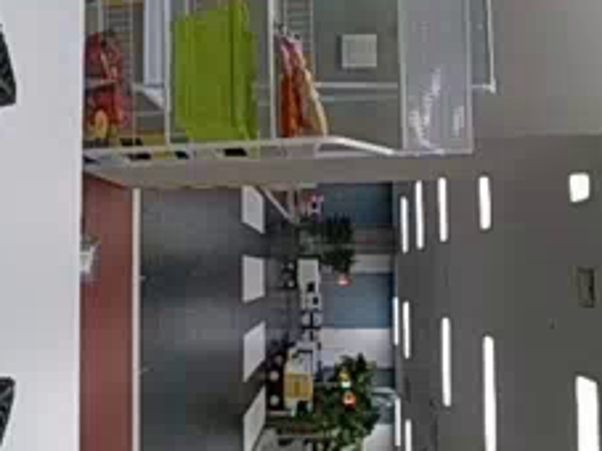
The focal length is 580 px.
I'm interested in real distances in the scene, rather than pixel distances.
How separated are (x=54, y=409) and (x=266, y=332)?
27.431 feet

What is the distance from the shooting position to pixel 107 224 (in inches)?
108.46

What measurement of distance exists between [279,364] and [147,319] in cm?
641.9

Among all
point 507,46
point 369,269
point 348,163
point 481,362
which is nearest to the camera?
point 507,46

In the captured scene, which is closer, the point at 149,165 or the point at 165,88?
the point at 165,88

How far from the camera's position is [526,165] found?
2598 millimetres

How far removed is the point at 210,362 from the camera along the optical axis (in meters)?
4.956

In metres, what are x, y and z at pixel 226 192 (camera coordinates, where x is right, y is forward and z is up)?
(-0.767, 5.818, 0.335)

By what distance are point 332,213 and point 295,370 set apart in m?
3.058

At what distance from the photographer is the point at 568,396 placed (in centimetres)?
429.6

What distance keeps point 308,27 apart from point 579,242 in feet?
9.146

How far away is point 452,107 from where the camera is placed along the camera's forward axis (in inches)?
65.96

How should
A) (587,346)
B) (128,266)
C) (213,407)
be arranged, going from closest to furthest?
1. (128,266)
2. (587,346)
3. (213,407)

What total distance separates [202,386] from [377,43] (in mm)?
3354

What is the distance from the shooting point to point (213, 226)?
17.010ft

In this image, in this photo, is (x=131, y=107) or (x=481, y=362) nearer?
(x=131, y=107)

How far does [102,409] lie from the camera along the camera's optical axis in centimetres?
265.2

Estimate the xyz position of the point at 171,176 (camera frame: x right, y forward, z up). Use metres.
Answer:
(-0.605, 2.621, 0.227)

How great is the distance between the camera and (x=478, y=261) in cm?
686.7

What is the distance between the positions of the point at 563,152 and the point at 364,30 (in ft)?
2.980

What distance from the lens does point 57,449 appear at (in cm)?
51.8

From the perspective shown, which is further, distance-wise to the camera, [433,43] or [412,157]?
[412,157]

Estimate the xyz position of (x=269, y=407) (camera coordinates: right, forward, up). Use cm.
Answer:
(-50.8, 881.5, -281.6)
